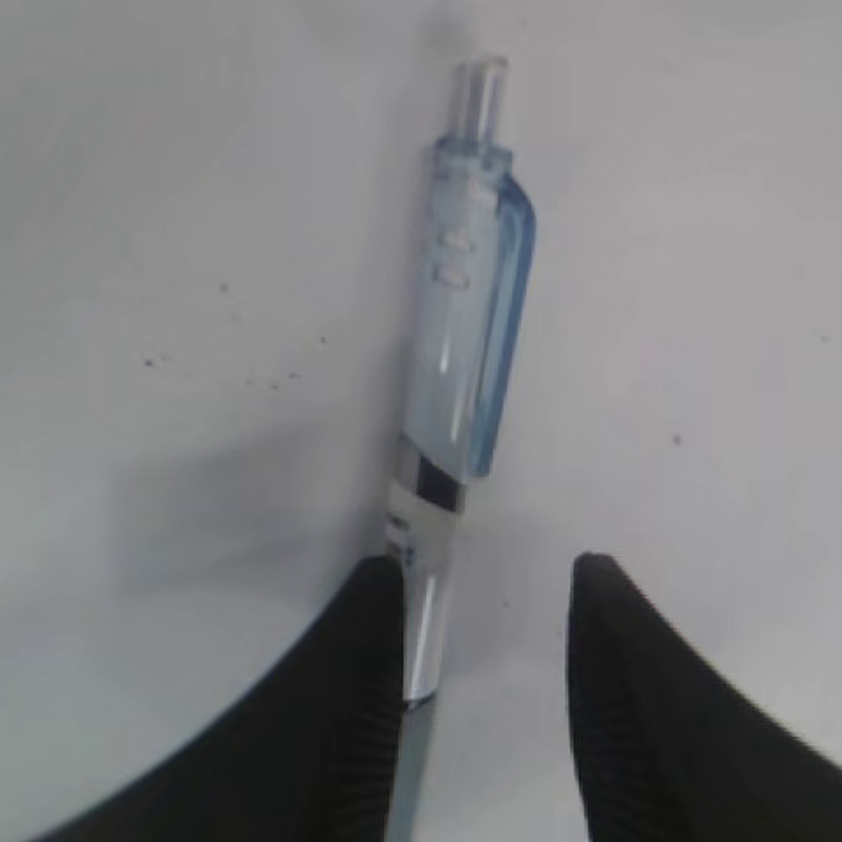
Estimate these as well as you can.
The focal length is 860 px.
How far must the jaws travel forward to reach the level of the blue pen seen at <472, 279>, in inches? about 0.6 inches
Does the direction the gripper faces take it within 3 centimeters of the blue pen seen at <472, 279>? no
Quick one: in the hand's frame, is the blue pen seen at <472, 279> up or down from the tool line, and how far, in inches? 1.8 inches up
